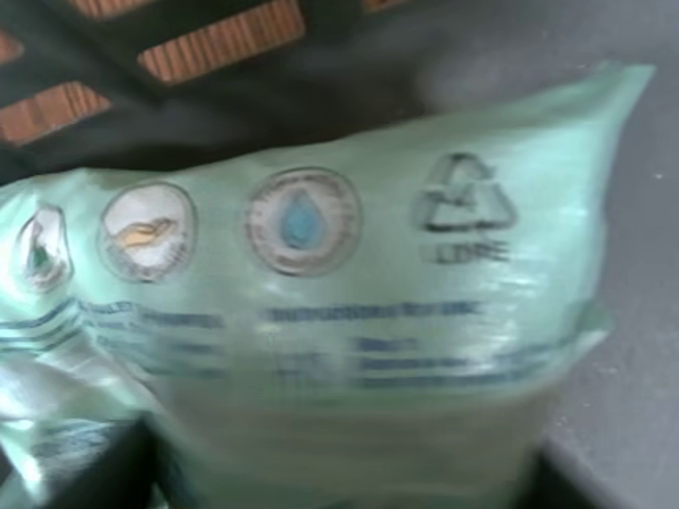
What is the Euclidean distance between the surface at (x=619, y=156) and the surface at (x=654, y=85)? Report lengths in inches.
0.8
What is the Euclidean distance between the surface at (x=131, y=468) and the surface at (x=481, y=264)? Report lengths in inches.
2.3
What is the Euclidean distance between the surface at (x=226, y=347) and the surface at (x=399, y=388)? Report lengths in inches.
1.1
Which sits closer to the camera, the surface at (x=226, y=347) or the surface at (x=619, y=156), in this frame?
surface at (x=226, y=347)
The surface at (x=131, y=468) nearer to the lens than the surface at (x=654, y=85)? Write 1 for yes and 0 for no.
1
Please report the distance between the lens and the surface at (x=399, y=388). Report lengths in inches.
3.1
